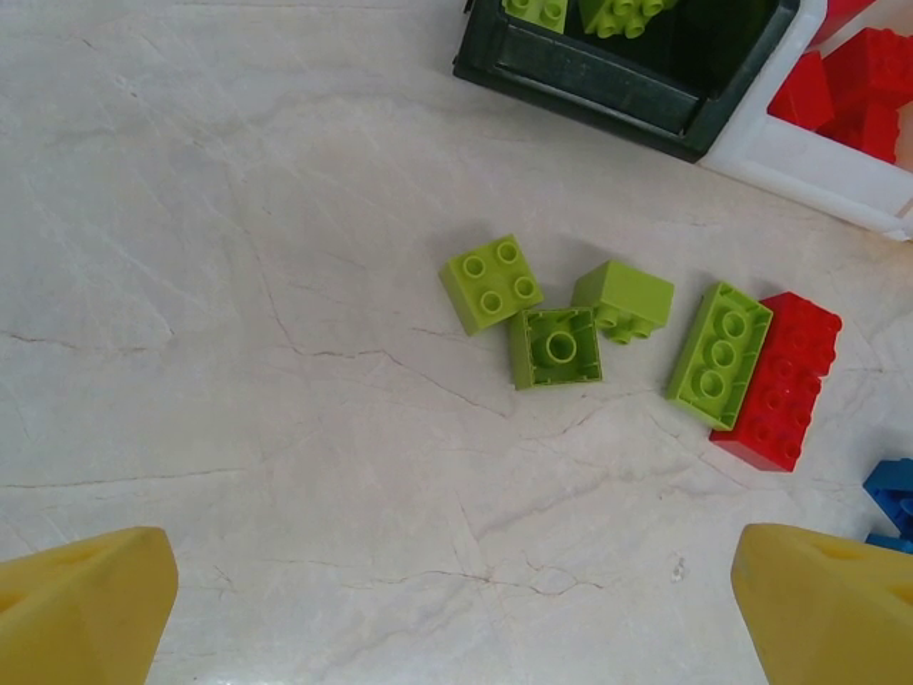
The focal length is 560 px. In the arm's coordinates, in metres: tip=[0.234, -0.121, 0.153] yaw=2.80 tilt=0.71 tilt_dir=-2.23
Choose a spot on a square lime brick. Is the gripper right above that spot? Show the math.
Square lime brick: at (490, 281)
Where the gripper would land: (360, 503)
Error right in the picture: about 0.048 m
Error up in the picture: about 0.088 m
Picture right, in the arm's axes = (cos(yaw), sin(yaw)) = (cos(2.80), sin(2.80)) = (-0.942, 0.335)
Picture up, in the arm's axes = (-sin(yaw), cos(yaw)) = (-0.335, -0.942)
Move = error right * picture right + error up * picture up = 0.048 * (-0.942, 0.335) + 0.088 * (-0.335, -0.942) = (-0.075, -0.067) m
Target = tip + move = (0.234, -0.121) + (-0.075, -0.067) = (0.159, -0.188) m
Distance to move = sqrt((-0.075)^2 + (-0.067)^2) = 0.101 m
Lined up (within 0.02 m)? 0.101 >= 0.02, so no
